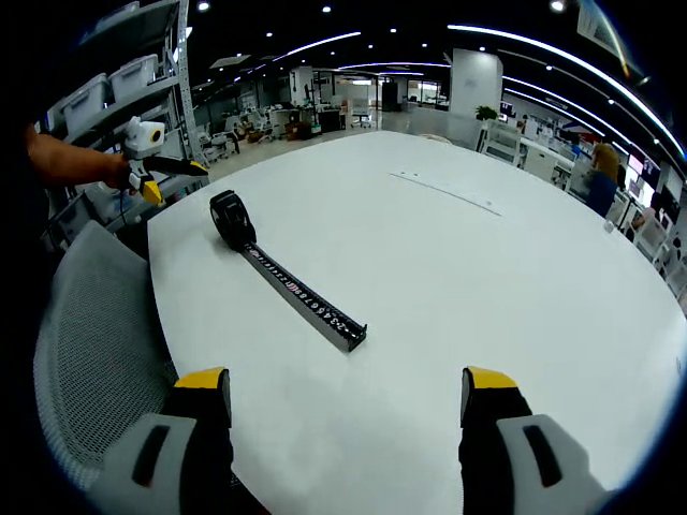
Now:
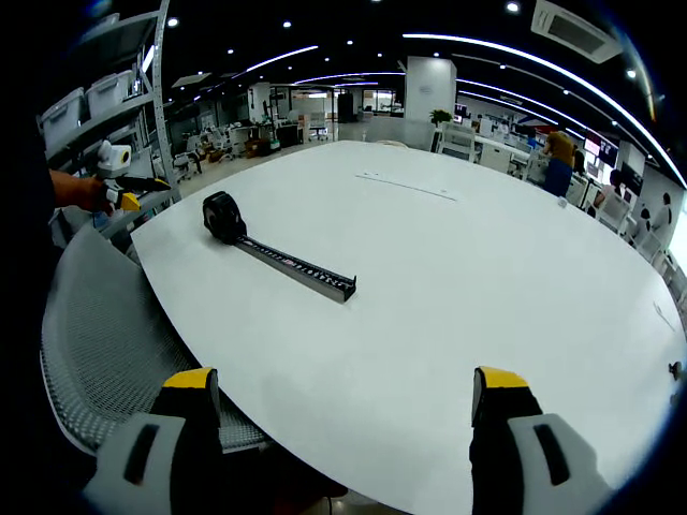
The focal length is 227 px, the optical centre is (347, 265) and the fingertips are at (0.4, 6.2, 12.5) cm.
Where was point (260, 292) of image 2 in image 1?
[259, 317]
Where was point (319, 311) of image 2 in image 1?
[317, 359]
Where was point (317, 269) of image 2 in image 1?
[323, 304]
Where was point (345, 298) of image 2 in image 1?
[350, 349]
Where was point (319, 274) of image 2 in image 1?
[325, 310]
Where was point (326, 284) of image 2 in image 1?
[331, 327]
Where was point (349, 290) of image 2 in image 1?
[355, 340]
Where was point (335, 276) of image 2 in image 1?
[343, 317]
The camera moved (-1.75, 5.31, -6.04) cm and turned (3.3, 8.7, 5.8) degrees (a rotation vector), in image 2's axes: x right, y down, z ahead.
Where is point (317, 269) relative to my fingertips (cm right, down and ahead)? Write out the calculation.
In image 1: (323, 304)
Lens distortion: small
Without the rotation = (323, 304) rotated by (-3.3, -8.7, -5.8) degrees = (292, 323)
Shift in y = 323 - 269 = 54 px
Pixels from centre = 323 - 265 = 58 px
Depth = (focal length · move down - pixels from centre · move ahead) / shift = (227 · 5.31 - 58 · (-6.04)) / 54 = (1205.37 - (-350.32)) / 54 = 1555.69 / 54 = 28.8 cm
Right of the camera = (x - centre x) · depth / focal length = (317 - 347) · 28.8 / 227 = -3.8 cm
Down from the camera = (y - centre y) · depth / focal length = (269 - 265) · 28.8 / 227 = 0.5 cm
From the fingertips = (right, down, depth) - fingertips = (-3.8, 0.5, 28.8) - (0.4, 6.2, 12.5) = (-4.2, -5.7, 16.3) cm
Between the fingers? no
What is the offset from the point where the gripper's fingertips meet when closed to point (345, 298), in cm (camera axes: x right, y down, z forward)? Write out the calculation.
In image 1: (350, 349)
Lens distortion: small
Without the rotation = (350, 349) rotated by (-3.3, -8.7, -5.8) degrees = (325, 366)
Shift in y = 366 - 298 = 68 px
Pixels from centre = 366 - 265 = 101 px
Depth = (focal length · move down - pixels from centre · move ahead) / shift = (227 · 5.31 - 101 · (-6.04)) / 68 = (1205.37 - (-610.04)) / 68 = 1815.41 / 68 = 26.7 cm
Right of the camera = (x - centre x) · depth / focal length = (345 - 347) · 26.7 / 227 = -0.2 cm
Down from the camera = (y - centre y) · depth / focal length = (298 - 265) · 26.7 / 227 = 3.9 cm
From the fingertips = (right, down, depth) - fingertips = (-0.2, 3.9, 26.7) - (0.4, 6.2, 12.5) = (-0.6, -2.3, 14.2) cm
Between the fingers? no
